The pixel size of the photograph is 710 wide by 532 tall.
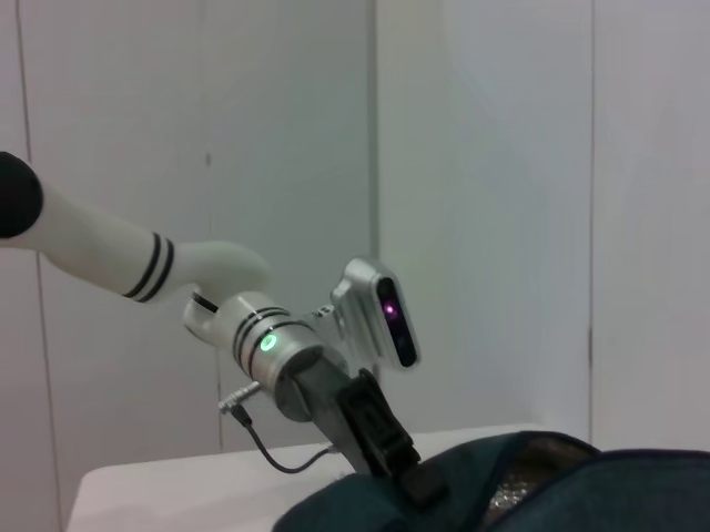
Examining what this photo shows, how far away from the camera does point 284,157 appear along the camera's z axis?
1537 mm

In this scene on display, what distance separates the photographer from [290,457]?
835mm

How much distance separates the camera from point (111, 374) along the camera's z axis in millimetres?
1606

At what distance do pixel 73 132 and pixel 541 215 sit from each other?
1.070 metres

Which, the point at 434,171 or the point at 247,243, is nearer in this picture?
the point at 434,171

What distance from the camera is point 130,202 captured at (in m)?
1.521

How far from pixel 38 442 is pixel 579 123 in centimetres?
142.6

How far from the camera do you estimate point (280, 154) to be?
5.034 feet

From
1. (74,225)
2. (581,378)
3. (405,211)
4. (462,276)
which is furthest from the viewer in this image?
(405,211)

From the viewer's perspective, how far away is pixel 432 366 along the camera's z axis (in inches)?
50.83

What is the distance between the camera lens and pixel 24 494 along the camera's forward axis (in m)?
1.634

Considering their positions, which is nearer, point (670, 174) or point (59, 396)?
point (670, 174)

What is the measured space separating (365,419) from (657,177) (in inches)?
19.17

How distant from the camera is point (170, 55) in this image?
4.850ft

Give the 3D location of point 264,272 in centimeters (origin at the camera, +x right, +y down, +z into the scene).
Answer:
(-8.5, 0.3, 58.4)

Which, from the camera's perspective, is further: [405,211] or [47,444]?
[47,444]

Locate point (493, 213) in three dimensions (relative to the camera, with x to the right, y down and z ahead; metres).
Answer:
(0.201, -0.085, 1.030)

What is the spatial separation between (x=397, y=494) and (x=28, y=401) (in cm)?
150.2

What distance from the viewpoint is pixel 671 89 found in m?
0.688

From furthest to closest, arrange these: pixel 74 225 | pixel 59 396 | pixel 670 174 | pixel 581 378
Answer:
pixel 59 396, pixel 581 378, pixel 670 174, pixel 74 225

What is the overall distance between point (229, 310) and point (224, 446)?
1222 millimetres

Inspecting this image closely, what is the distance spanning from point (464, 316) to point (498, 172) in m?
0.268

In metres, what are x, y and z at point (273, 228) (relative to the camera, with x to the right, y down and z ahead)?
(-0.206, -0.093, 1.560)
